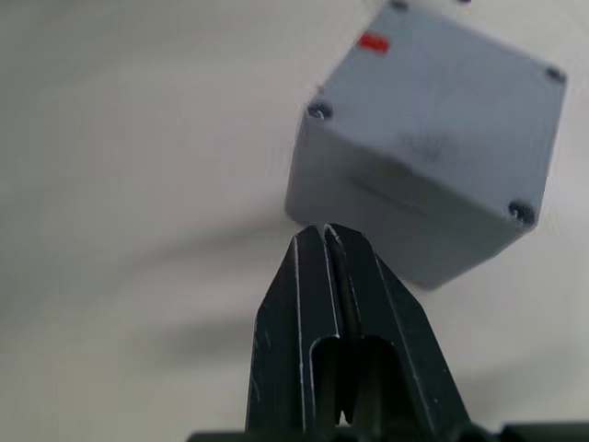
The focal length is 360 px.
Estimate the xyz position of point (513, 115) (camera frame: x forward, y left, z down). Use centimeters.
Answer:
(10.9, -6.7, -3.2)

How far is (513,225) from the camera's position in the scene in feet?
0.300

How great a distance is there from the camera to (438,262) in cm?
12.0

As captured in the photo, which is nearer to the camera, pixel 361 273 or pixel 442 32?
pixel 361 273

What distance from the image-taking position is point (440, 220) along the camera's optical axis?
0.338ft

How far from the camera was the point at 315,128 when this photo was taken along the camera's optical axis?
9.6cm

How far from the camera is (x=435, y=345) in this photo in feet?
0.201

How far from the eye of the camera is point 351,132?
0.311 feet

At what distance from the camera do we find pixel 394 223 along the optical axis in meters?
0.113

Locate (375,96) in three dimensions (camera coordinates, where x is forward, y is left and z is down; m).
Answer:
(0.103, -0.024, -0.035)

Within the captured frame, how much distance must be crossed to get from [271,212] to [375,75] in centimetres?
6.3

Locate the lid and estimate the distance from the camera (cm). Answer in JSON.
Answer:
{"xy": [442, 101], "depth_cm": 10.7}

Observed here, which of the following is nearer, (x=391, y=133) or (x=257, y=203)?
(x=391, y=133)

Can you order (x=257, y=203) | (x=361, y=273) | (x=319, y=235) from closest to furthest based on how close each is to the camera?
(x=361, y=273), (x=319, y=235), (x=257, y=203)

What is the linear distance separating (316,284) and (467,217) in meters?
0.051

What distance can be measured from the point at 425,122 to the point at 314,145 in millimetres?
32

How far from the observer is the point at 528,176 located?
0.098m

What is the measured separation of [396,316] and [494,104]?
0.082m
